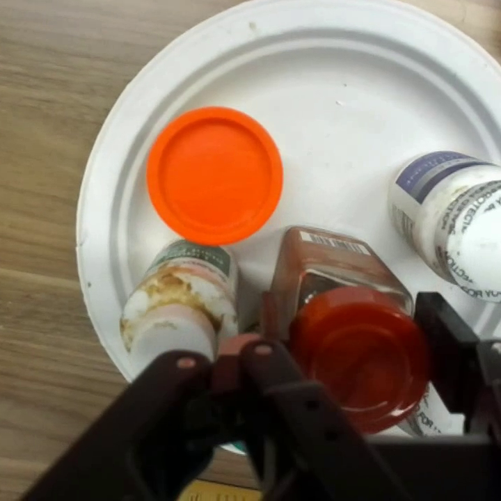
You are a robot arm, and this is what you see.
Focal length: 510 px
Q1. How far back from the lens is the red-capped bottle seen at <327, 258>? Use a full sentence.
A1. In camera coordinates, the red-capped bottle seen at <327, 258> has a depth of 0.191 m.

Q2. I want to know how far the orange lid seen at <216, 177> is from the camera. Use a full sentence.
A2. Relative to the camera, the orange lid seen at <216, 177> sits at a depth of 0.189 m.

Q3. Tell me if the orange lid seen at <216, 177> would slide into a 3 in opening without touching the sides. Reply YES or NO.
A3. YES

